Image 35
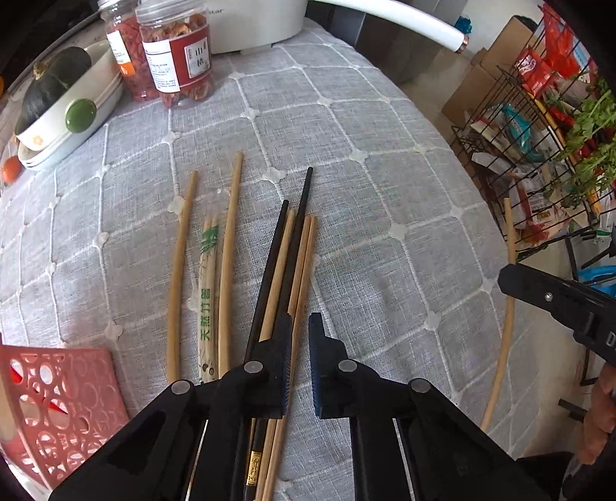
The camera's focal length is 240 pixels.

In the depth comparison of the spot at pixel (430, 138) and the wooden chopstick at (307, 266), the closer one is the wooden chopstick at (307, 266).
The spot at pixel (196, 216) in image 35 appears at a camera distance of 151 mm.
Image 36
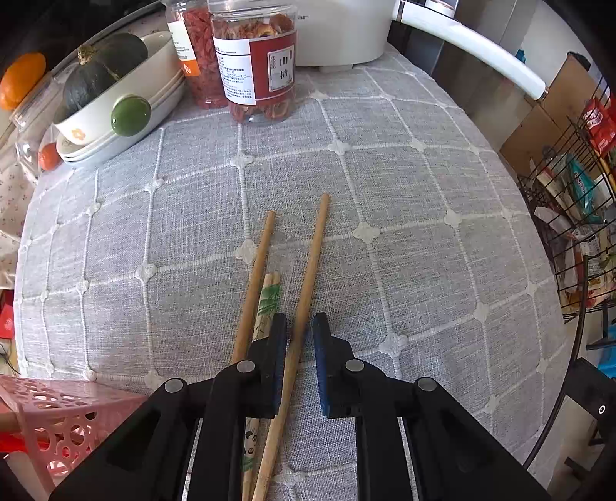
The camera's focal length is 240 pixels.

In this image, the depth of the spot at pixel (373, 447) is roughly 45 mm.
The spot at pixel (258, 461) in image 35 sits 109 mm from the camera.
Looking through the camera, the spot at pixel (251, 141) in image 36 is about 167 mm away.
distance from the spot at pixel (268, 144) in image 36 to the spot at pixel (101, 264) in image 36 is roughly 161 mm
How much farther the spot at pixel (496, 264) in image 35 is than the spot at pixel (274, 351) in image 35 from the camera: 79 mm.
